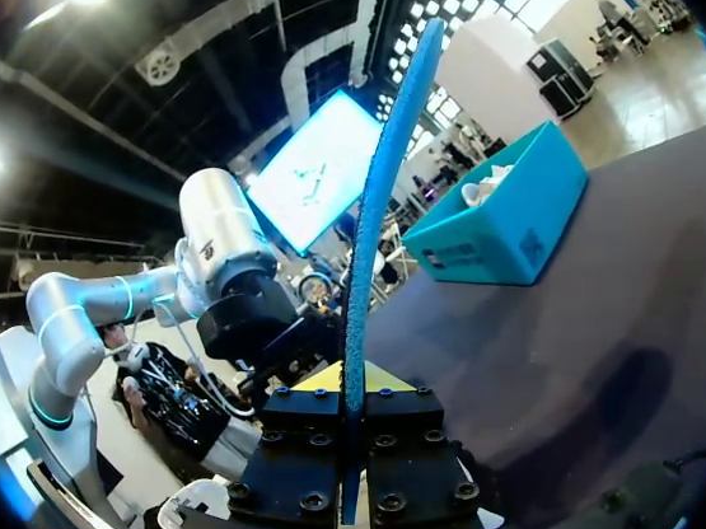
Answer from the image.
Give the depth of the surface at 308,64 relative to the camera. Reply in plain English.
Along the camera's viewing axis, the surface at 308,64 is 15.3 feet out.
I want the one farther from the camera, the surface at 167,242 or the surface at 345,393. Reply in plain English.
When the surface at 167,242 and the surface at 345,393 are compared by camera distance, the farther is the surface at 167,242.
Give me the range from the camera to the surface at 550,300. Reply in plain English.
The scene depth at the surface at 550,300 is 0.9 feet.
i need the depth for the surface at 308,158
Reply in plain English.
The surface at 308,158 sits 5.5 feet from the camera.
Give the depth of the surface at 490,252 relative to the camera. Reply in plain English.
The depth of the surface at 490,252 is 1.2 feet.
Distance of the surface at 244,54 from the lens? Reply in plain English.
The surface at 244,54 sits 11.9 feet from the camera.
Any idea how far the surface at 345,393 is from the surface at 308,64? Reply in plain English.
Taking depth into account, the surface at 345,393 and the surface at 308,64 are 21.3 feet apart.
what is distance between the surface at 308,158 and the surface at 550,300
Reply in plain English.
The real-world distance between the surface at 308,158 and the surface at 550,300 is approximately 5.6 feet.
